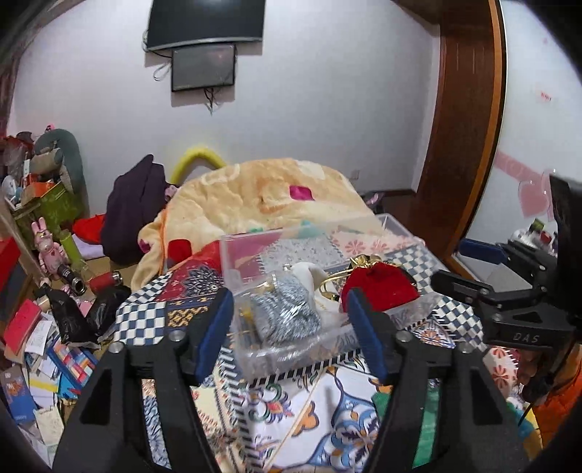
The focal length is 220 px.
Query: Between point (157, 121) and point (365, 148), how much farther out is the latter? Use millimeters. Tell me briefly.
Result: 671 mm.
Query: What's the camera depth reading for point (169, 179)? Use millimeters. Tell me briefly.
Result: 1360 mm, roughly.
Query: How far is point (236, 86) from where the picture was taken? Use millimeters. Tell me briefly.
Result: 1183 mm, roughly.
